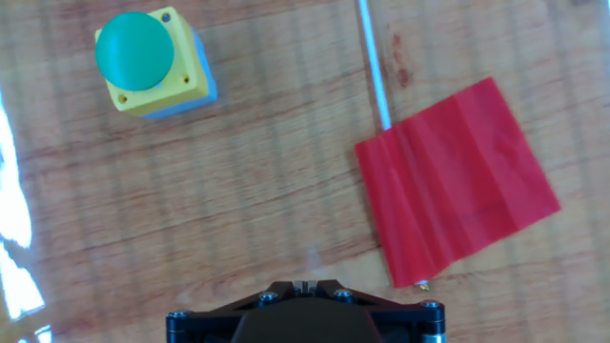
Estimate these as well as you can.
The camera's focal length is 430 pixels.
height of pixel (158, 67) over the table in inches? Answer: 3.3 inches
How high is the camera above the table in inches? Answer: 16.2 inches
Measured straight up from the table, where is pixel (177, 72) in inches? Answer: 2.7 inches
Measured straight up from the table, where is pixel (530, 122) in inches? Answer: 0.0 inches
